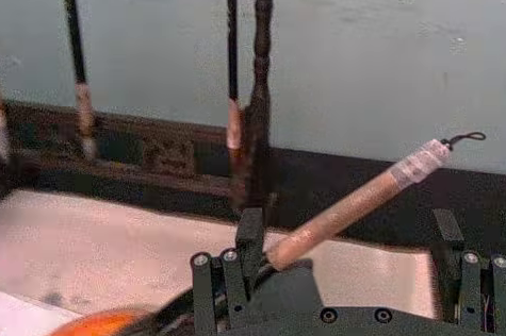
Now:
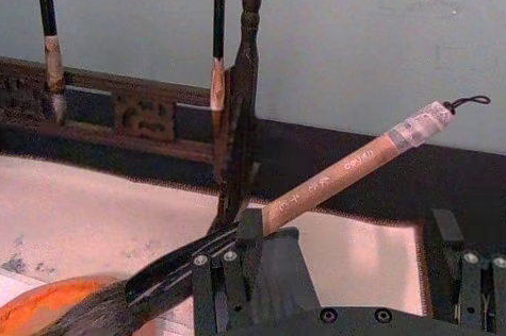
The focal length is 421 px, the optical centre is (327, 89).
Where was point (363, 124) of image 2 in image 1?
[377, 150]
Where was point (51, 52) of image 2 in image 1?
[83, 99]
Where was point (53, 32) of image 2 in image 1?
[83, 80]
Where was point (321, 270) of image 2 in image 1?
[337, 298]
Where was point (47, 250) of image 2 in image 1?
[81, 284]
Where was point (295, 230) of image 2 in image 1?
[310, 261]
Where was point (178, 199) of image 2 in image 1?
[201, 231]
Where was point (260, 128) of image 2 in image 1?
[276, 160]
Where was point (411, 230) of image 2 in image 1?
[425, 256]
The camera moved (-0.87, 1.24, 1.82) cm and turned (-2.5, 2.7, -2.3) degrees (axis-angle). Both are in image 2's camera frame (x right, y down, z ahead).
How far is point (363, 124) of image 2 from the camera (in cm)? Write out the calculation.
In image 1: (377, 150)
Lens distortion: small
Corrected for the turn = (377, 150) rotated by (2.5, -2.7, 2.3) degrees = (355, 133)
Parallax in y = 133 - 124 = 9 px, too small to triangulate
Depth ≈ 49.3 cm
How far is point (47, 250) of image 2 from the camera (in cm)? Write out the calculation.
In image 1: (81, 284)
Lens distortion: small
Corrected for the turn = (81, 284) rotated by (2.5, -2.7, 2.3) degrees = (51, 257)
Parallax in y = 257 - 250 = 7 px, too small to triangulate
Depth ≈ 29.1 cm
